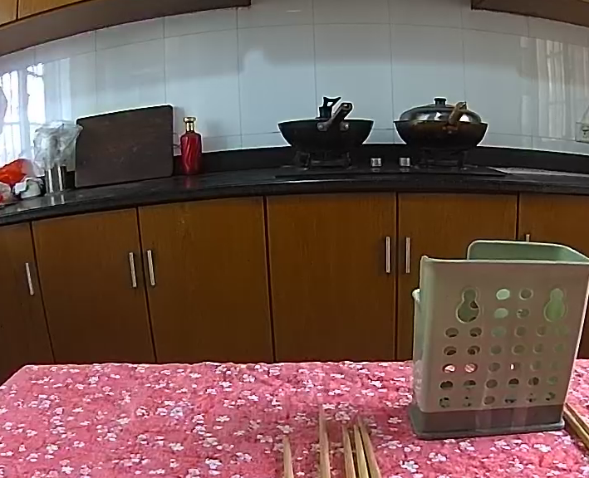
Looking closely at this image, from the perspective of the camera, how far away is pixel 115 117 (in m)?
1.925

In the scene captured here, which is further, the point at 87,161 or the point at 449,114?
the point at 87,161

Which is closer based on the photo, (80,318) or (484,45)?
(80,318)

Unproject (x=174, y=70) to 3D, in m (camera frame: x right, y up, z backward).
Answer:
(-0.482, 0.697, -1.953)

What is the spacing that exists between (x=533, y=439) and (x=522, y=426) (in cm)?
1.5

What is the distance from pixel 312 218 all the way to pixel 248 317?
0.351 metres

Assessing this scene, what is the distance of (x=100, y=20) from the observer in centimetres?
180.6

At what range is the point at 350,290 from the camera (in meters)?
1.499

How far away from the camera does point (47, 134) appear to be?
1.876 m

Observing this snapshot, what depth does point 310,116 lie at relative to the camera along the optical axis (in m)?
1.964

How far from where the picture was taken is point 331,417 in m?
0.400

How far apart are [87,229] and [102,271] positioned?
5.48 inches

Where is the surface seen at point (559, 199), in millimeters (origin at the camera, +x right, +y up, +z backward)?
(806, 155, -1431)

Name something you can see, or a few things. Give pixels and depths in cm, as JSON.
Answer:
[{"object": "counter", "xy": [331, 178], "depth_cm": 148.2}, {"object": "pale green perforated utensil holder", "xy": [501, 335], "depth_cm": 34.1}, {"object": "red floral tablecloth", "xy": [164, 443], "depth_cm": 36.8}]

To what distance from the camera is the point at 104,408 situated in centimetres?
42.6

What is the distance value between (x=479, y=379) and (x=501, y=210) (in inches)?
47.72

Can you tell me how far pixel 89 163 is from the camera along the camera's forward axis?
1.935m

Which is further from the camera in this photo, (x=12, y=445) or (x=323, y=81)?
(x=323, y=81)
